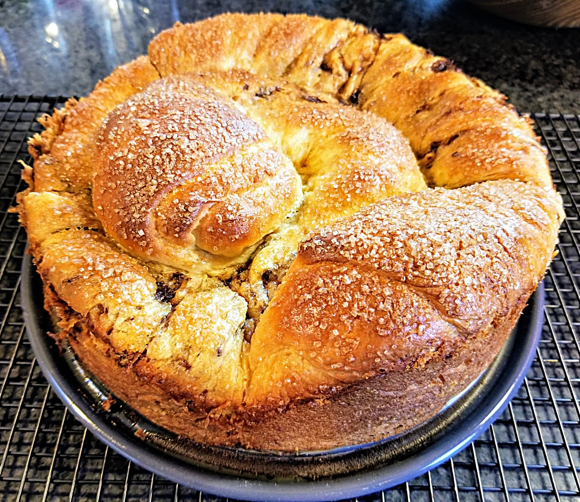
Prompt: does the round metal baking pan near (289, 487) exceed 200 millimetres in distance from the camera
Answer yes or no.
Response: Yes.

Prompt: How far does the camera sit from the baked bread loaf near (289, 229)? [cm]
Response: Looks like 31.0 centimetres.

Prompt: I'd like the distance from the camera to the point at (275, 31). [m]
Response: 0.390 metres, roughly.

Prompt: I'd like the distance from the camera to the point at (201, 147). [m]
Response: 0.297 metres or so.

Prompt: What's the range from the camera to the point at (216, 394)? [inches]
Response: I'd estimate 10.8 inches.

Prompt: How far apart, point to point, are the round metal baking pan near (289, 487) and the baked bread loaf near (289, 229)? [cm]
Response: approx 11.6 centimetres

